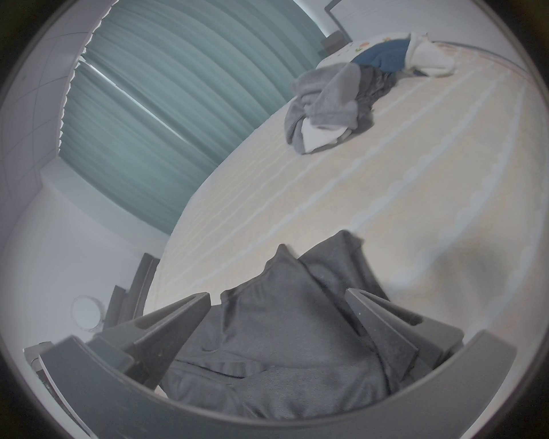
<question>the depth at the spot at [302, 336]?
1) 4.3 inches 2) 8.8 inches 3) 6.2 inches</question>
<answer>1</answer>
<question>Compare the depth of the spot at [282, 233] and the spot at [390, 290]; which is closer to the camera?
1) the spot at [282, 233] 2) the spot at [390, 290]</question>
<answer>2</answer>
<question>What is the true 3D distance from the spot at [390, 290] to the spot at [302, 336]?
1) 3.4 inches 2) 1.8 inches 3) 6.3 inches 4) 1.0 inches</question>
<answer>1</answer>
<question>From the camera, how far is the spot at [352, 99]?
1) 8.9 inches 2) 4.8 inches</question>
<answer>1</answer>
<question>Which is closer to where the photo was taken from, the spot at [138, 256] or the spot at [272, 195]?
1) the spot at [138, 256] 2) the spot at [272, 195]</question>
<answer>2</answer>
